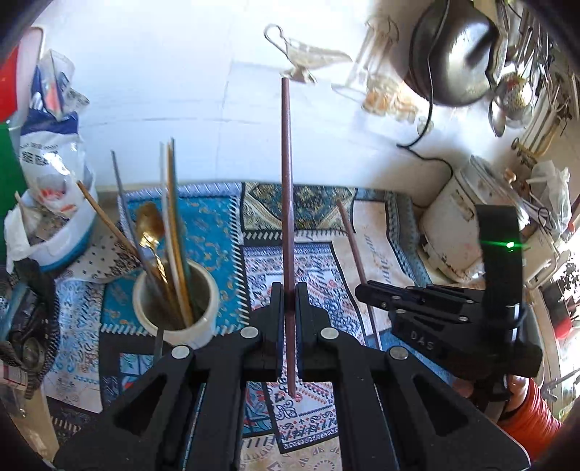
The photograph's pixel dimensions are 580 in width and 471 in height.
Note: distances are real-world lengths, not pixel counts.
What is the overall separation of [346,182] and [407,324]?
0.369 meters

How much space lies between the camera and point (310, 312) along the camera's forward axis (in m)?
0.093

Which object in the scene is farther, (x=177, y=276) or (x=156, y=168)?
(x=156, y=168)

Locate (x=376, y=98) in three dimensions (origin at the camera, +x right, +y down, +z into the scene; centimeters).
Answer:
(14.5, -22.8, 30.7)

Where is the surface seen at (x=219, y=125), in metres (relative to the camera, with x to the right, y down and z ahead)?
(-0.108, -0.165, 0.299)

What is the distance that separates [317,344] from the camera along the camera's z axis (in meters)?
0.075

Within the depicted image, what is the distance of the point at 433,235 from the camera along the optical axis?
469 mm

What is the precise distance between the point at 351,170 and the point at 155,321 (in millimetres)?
419

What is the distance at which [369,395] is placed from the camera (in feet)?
0.157

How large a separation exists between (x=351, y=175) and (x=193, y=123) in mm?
317

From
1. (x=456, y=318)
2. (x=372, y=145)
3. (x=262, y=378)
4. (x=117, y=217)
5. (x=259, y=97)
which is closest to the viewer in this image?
(x=262, y=378)

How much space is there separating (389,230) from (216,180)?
1.311 ft

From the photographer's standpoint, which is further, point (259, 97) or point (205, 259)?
point (205, 259)

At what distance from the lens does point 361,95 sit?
0.300 meters

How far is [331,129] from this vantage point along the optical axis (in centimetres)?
34.6

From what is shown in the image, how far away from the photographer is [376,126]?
35.3 centimetres

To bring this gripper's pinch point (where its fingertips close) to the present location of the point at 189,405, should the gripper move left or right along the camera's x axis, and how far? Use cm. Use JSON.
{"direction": "left", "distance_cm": 3.2}

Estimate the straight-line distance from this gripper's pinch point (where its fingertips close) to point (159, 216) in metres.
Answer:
0.152

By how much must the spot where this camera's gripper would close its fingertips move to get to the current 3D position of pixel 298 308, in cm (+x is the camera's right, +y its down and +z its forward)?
(0.4, -0.1, -3.4)

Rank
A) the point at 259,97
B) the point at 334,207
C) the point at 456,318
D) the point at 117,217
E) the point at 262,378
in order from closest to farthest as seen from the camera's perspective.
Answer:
the point at 262,378
the point at 456,318
the point at 259,97
the point at 117,217
the point at 334,207

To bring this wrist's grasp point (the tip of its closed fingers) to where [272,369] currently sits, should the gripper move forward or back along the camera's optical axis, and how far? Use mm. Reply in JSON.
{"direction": "back", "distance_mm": 64}

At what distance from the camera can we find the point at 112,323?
0.715ft

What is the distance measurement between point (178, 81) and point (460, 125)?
1.868 feet

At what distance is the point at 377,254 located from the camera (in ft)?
1.472

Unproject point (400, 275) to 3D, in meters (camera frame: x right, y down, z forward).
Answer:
(0.227, 0.088, 0.417)

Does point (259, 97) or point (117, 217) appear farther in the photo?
point (117, 217)

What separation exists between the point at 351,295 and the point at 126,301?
0.362 metres
